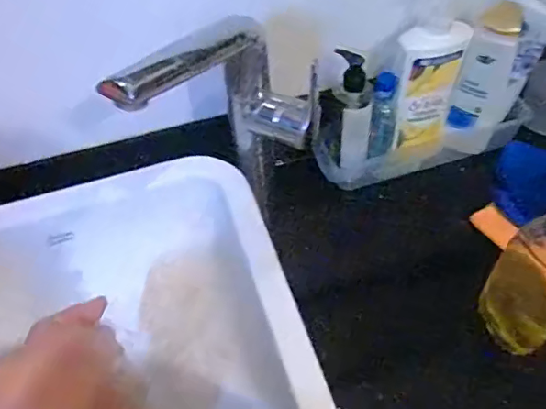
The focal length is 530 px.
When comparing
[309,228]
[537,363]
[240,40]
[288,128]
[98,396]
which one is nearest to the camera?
[98,396]

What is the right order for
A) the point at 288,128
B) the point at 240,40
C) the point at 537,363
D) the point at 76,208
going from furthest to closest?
1. the point at 537,363
2. the point at 76,208
3. the point at 288,128
4. the point at 240,40

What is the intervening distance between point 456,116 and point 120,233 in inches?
17.61

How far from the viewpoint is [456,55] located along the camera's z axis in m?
0.609

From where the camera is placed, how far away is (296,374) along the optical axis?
17.06 inches

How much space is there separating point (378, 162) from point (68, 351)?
48.9 centimetres

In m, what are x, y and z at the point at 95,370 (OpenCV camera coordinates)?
(-0.114, 0.107, 0.345)

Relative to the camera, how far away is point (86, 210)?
0.566 metres

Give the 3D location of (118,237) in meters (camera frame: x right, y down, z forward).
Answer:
(-0.166, 0.036, 0.579)

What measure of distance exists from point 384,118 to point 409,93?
4.4cm

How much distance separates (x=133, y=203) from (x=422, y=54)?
1.194ft

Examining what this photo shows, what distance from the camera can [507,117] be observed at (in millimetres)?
731

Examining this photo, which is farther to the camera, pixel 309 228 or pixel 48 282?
pixel 309 228

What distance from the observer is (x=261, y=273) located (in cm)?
48.9

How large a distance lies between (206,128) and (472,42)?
0.338 metres

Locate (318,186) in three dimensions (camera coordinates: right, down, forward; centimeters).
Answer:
(6.3, -2.4, 71.9)

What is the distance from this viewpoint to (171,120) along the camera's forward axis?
64.1 cm

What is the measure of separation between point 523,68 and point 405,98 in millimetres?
163

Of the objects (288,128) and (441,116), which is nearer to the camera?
(288,128)

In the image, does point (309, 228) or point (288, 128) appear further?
point (309, 228)

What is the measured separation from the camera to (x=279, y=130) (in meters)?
0.514

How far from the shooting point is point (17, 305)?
0.559 meters

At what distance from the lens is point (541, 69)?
2.426 feet
